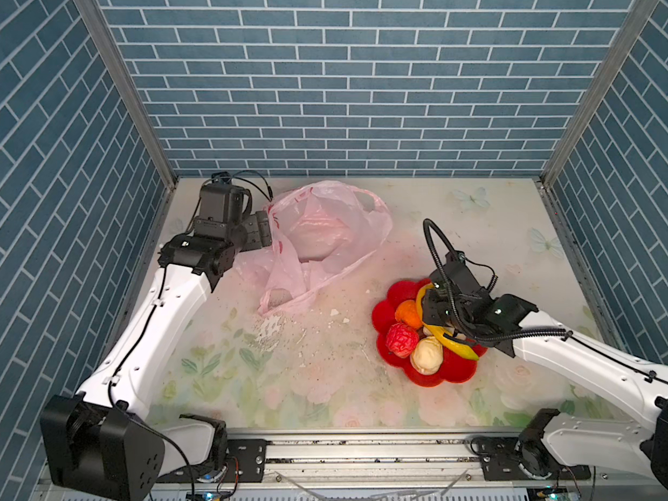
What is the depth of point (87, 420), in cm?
43.9
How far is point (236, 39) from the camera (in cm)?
93.0
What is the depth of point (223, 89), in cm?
103.2
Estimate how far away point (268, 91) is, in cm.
103.6
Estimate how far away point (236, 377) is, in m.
0.857
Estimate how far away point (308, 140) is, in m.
1.166
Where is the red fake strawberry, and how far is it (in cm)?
(401, 338), 83.3 cm
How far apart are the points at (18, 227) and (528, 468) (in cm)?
99.5
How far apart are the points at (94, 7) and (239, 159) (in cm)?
50.6
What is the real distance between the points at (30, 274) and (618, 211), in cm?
126.0
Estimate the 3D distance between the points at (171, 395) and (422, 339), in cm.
54.2
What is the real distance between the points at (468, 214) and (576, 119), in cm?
38.9
